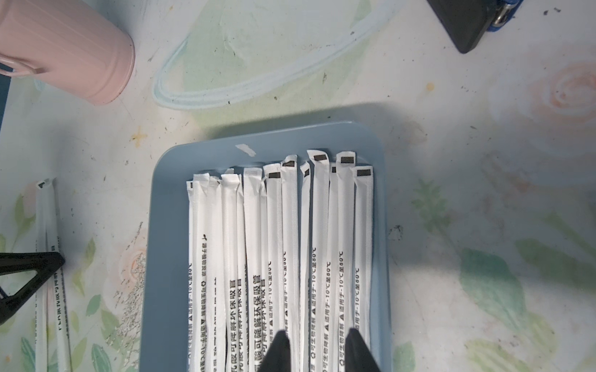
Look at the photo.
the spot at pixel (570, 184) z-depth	14.5 cm
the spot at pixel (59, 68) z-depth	26.1 cm
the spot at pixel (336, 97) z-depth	21.1 cm
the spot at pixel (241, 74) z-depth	25.2 cm
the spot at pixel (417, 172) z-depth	17.8 cm
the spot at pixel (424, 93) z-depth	18.5 cm
